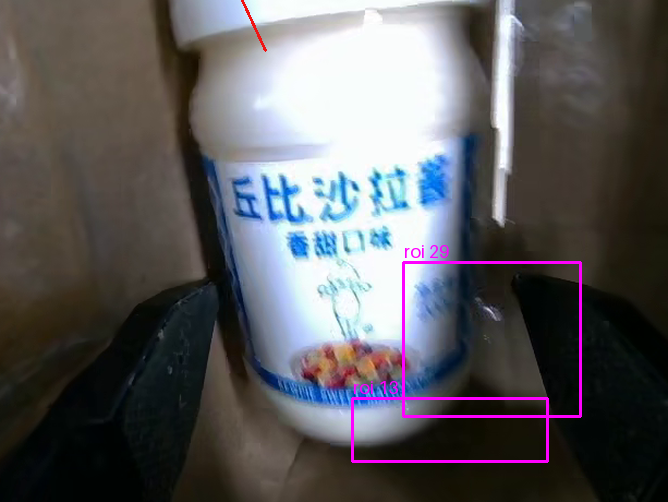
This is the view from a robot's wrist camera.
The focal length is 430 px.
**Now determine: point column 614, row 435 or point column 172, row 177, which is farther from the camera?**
That would be point column 172, row 177.

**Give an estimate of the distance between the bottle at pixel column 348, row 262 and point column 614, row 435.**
I'd say 2.0 inches.

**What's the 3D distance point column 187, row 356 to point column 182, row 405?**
About 0.3 inches.

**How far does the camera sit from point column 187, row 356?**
3.1 inches or so.

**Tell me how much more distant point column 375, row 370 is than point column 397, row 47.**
0.8 inches more distance.

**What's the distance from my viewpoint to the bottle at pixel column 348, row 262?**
Somewhere near 3.2 inches.

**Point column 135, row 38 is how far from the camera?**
That's 3.2 inches.

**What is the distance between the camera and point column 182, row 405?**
Close to 3.0 inches.

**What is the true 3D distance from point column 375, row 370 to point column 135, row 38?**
They're about 3.2 inches apart.

